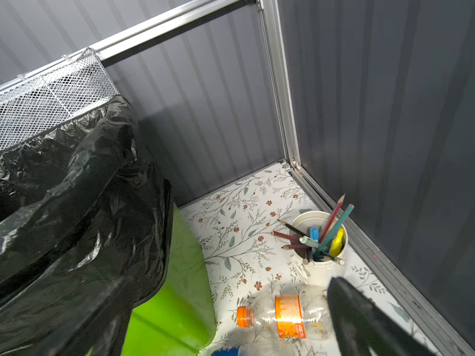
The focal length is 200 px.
The pencil cup @ column 316, row 273 sits 291mm from the gripper's fingertips.
